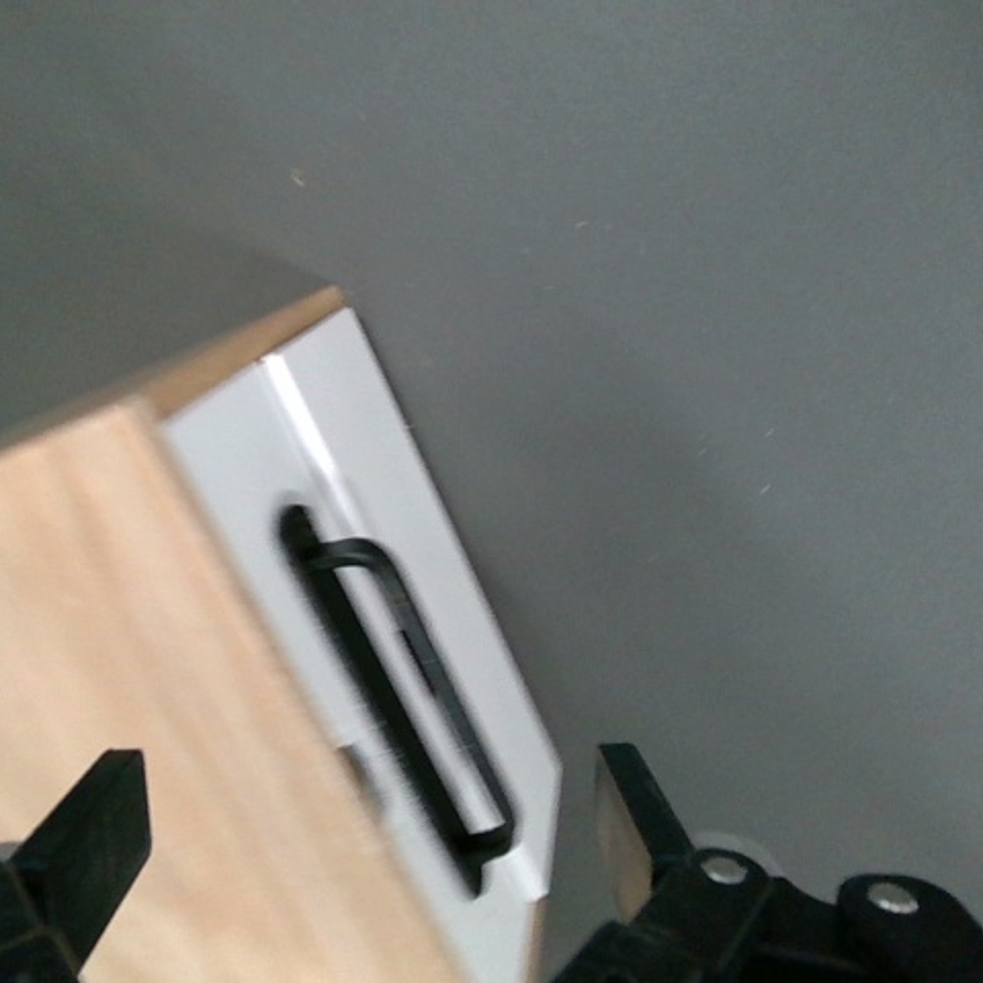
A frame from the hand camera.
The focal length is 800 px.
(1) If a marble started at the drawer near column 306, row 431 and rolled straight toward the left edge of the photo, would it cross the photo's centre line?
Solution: no
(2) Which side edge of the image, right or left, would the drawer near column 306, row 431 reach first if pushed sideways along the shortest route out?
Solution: left
